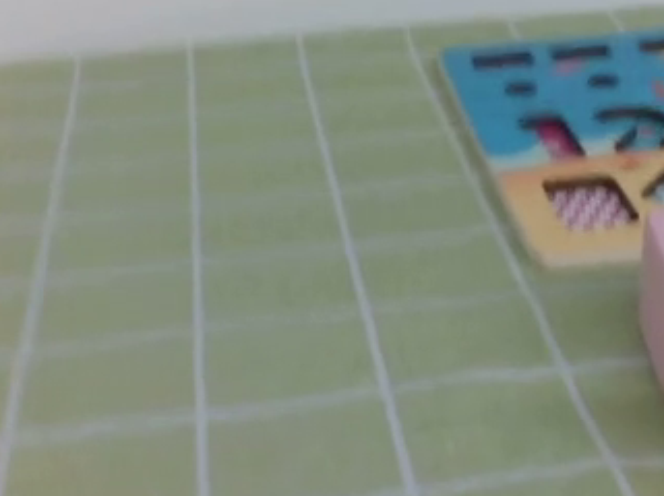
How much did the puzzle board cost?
The photo doesn't show a price, so I can't tell what it cost.
Tell me the distance from the viewpoint to the table @ (162, 377).
0.355 metres
What's the length of the vector from the table @ (162, 377) to pixel (509, 199)?
0.139 metres
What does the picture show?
A slightly blurry view of a green surface with a grid of white lines, with a colourful board with cut-out shapes at the upper right and part of a pink object at the right edge.
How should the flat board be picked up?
Grip it by an exposed edge and keep it level as you lift it, so any loose pieces stay in place.
Compute the depth of pixel (443, 377) in camera coordinates.
0.345 metres
Is pixel (509, 199) nearer to the camera than pixel (396, 387), or the other way round?
Pixel (396, 387)
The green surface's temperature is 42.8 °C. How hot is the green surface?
42.8 °C
